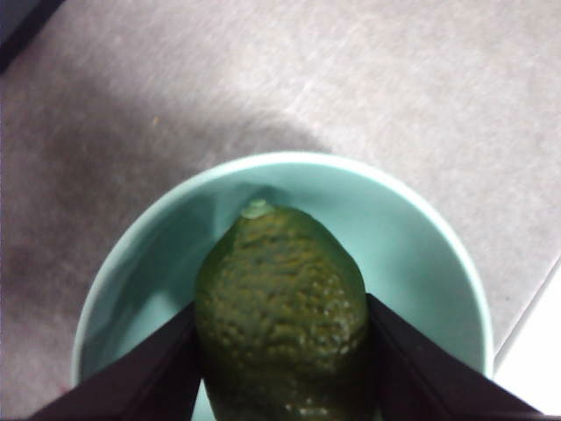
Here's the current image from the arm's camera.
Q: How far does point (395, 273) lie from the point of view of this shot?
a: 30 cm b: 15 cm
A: b
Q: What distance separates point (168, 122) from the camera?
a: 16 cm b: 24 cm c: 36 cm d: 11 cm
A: a
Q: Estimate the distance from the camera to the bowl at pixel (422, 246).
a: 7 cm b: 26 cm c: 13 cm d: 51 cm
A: c
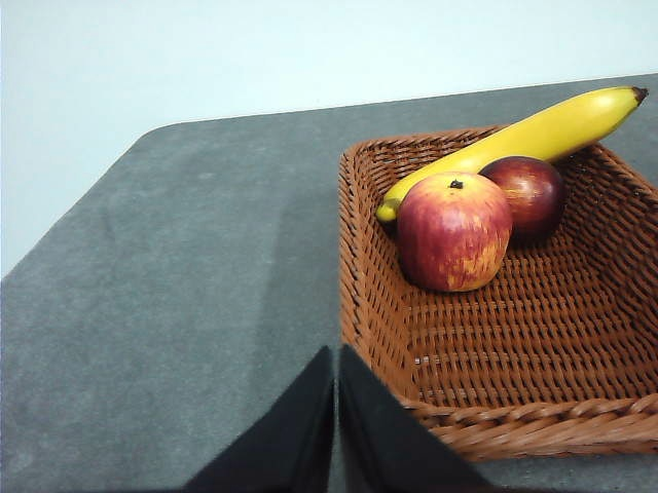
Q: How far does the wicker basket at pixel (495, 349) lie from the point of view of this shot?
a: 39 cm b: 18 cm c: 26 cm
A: c
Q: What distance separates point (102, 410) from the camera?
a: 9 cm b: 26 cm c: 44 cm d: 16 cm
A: b
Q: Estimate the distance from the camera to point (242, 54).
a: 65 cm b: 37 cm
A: a
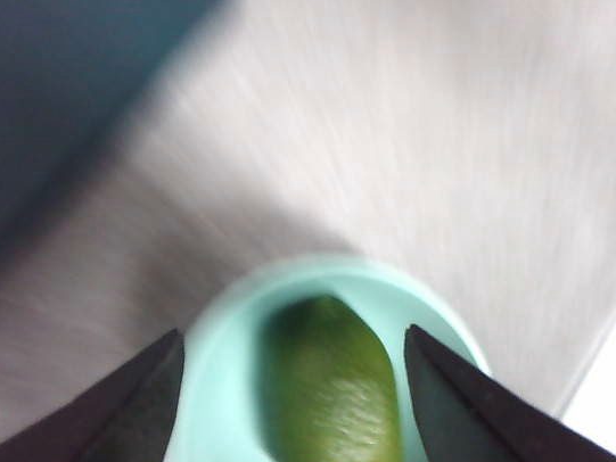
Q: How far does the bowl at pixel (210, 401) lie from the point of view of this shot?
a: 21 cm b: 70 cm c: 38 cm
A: a
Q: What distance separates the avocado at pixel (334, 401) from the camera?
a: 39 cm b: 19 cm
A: b
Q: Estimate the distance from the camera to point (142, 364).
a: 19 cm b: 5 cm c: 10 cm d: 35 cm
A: c
